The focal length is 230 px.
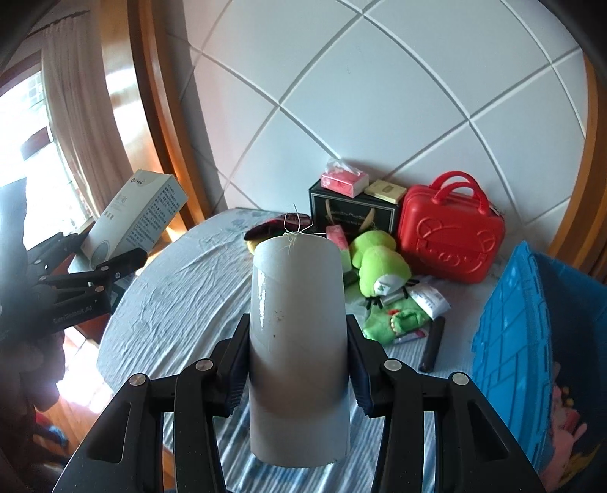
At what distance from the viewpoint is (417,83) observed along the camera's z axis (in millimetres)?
450

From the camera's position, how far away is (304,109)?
644mm

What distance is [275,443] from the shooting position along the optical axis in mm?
73

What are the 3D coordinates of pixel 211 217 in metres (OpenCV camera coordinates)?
(-0.405, -0.195, 1.022)

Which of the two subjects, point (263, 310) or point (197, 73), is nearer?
point (263, 310)

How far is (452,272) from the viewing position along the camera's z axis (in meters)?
0.562

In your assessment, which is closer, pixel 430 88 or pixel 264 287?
pixel 264 287

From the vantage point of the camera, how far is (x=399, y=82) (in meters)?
0.471

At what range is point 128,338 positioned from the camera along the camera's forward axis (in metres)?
0.563

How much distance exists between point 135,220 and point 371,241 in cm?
55.6

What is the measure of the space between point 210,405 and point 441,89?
762 mm

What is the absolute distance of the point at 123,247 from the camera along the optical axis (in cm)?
16.0

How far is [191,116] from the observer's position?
2.631 feet

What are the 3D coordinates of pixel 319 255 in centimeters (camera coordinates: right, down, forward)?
(0.9, -0.2, 10.2)

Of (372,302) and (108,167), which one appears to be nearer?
(372,302)

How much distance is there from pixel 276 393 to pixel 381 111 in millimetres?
725

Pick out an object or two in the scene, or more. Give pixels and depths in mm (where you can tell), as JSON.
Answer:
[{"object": "curtain", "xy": [76, 114]}, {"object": "red toy suitcase", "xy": [447, 242], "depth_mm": 514}, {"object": "dark gift box", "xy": [352, 216], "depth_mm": 684}, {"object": "grey tube", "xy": [298, 341], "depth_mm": 85}, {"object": "crate", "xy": [507, 333]}, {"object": "black stick", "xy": [432, 343], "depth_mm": 449}]

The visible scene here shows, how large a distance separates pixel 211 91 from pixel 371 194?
72.5 cm
